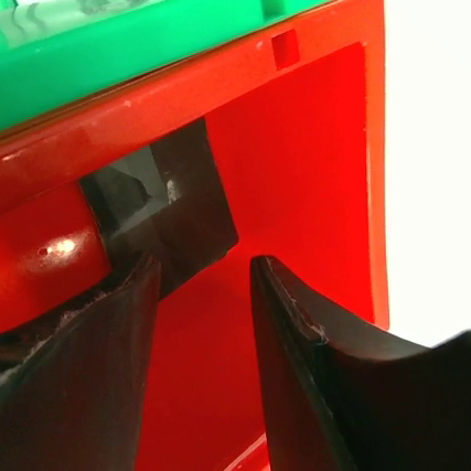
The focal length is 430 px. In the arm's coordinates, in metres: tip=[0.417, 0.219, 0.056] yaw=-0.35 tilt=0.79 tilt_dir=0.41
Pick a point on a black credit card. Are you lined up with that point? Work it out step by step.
Black credit card: pixel (164, 209)
Spot straight below the gripper: (155, 225)
Offset right in the image ≈ 0.004 m
Offset up in the image ≈ 0.006 m
Image right, in the arm's axes = (cos(yaw), sin(yaw)) = (cos(-0.35), sin(-0.35)) = (0.939, -0.343)
Image up, in the arm's axes = (-sin(yaw), cos(yaw)) = (0.343, 0.939)
Move = offset right · image right + offset up · image up = 0.004 · (0.939, -0.343) + 0.006 · (0.343, 0.939) = (0.006, 0.004) m
New position = tip + move = (0.417, 0.219) + (0.006, 0.004) = (0.423, 0.223) m
Length of the move = √(0.006² + 0.004²) = 0.007 m
Lined up (within 0.02 m)? 0.007 < 0.02, so yes
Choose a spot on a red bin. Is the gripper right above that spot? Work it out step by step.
Red bin: pixel (313, 163)
Spot straight below the gripper: (155, 225)
Offset right in the image ≈ 0.026 m
Offset up in the image ≈ 0.034 m
Image right, in the arm's axes = (cos(yaw), sin(yaw)) = (cos(-0.35), sin(-0.35)) = (0.939, -0.343)
Image up, in the arm's axes = (-sin(yaw), cos(yaw)) = (0.343, 0.939)
Move = offset right · image right + offset up · image up = 0.026 · (0.939, -0.343) + 0.034 · (0.343, 0.939) = (0.036, 0.023) m
New position = tip + move = (0.417, 0.219) + (0.036, 0.023) = (0.453, 0.242) m
Length of the move = √(0.036² + 0.023²) = 0.043 m
Lined up (within 0.02 m)? 0.043 ≥ 0.02, so no
